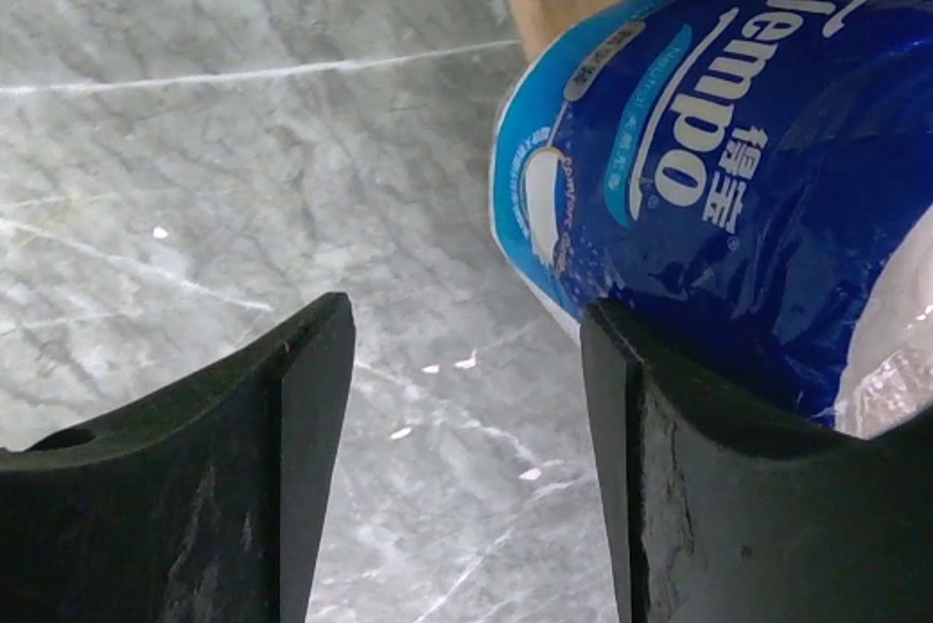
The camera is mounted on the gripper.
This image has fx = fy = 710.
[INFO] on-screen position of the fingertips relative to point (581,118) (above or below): below
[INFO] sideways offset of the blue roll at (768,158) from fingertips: 4.7 cm to the right
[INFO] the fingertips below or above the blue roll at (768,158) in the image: below
